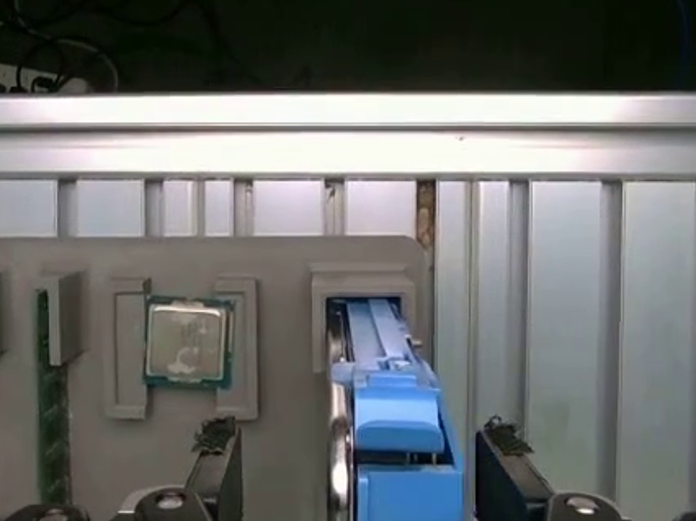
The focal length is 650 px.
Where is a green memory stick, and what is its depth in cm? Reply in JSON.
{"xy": [53, 396], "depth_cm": 26.8}
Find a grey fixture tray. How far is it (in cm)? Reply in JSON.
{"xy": [270, 267], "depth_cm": 27.7}
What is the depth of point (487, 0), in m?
1.102
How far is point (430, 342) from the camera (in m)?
0.284
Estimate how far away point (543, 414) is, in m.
0.281
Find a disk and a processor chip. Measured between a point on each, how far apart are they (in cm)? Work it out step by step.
Disk: pixel (396, 454), depth ≈ 12.6 cm
Processor chip: pixel (187, 342), depth ≈ 26.7 cm
Gap across the image ≈ 6.6 cm
Depth gap = 26.7 - 12.6 = 14.1 cm
Distance = sqrt(gap across the image^2 + depth gap^2) = sqrt(6.6^2 + 14.1^2) = 15.6 cm
